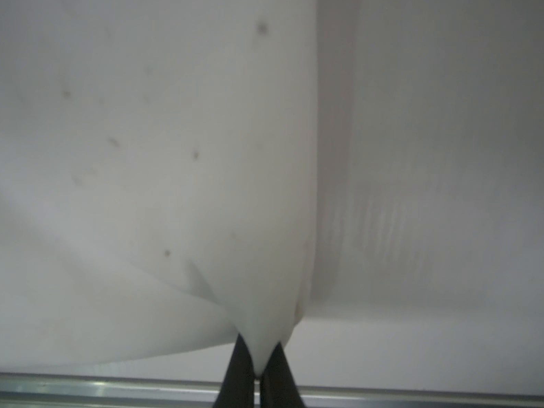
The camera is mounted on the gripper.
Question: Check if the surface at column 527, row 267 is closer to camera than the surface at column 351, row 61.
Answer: no

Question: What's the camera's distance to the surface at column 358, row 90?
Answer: ~8.6cm

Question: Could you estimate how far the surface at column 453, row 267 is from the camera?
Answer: ~11.3cm

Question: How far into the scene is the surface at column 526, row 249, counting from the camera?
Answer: ~11.1cm

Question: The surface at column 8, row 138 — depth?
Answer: ~7.4cm

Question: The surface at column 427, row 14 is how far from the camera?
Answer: ~8.0cm

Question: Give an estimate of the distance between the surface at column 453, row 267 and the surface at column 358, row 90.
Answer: ~8.8cm

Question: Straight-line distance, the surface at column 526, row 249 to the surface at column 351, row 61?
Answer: ~11.0cm

